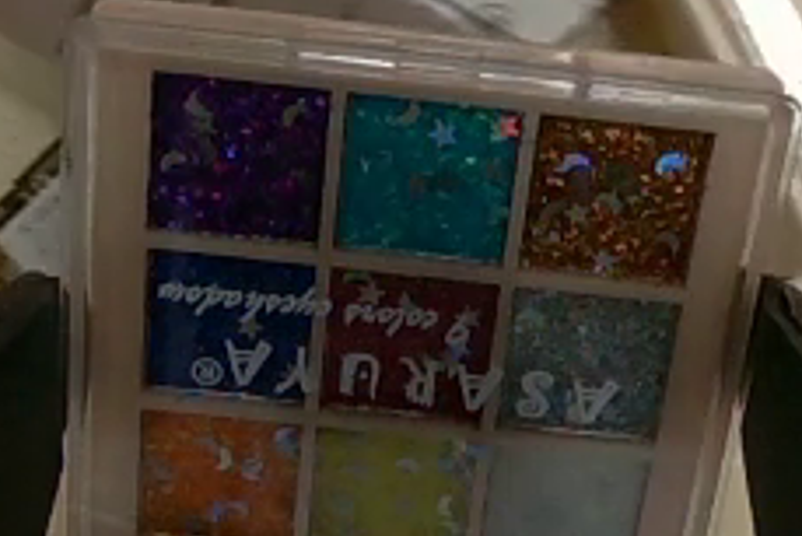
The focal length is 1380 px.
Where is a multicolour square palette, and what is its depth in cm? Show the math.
Pixel: (415, 292)
Edge pixels: (78, 306), (735, 382)
Size in the image = √((735 − 78)² + (382 − 306)²) = 661 px
Real size ≈ 6.4 cm
Distance = focal length × real size ÷ size in the image = 1380 × 6.4 ÷ 661 = 13.4 cm
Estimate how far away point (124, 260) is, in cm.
13.1
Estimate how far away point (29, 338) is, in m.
0.130
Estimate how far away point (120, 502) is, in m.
0.138
